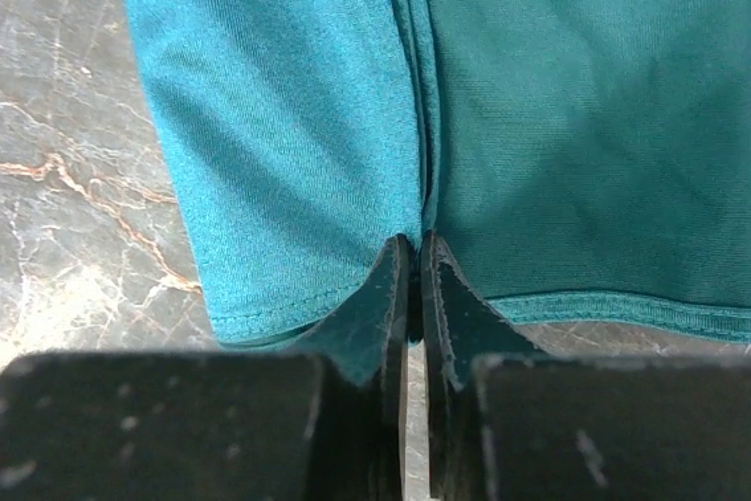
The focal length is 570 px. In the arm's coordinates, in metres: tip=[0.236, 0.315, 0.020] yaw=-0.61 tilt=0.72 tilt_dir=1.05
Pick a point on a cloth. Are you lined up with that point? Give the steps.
Cloth: at (448, 40)
Where the gripper would land if lowered vertically: (421, 237)
Error right in the image ≈ 0.007 m
Error up in the image ≈ 0.053 m
Image right, in the arm's axes = (cos(yaw), sin(yaw)) = (cos(-0.61), sin(-0.61)) = (0.820, -0.573)
Image up, in the arm's axes = (-sin(yaw), cos(yaw)) = (0.573, 0.820)
Move = error right * image right + error up * image up = 0.007 * (0.820, -0.573) + 0.053 * (0.573, 0.820) = (0.036, 0.039) m
Goal = tip + move = (0.236, 0.315) + (0.036, 0.039) = (0.272, 0.354) m
Distance to move = sqrt(0.036^2 + 0.039^2) = 0.053 m
Lined up (within 0.02 m)? 0.053 >= 0.02, so no
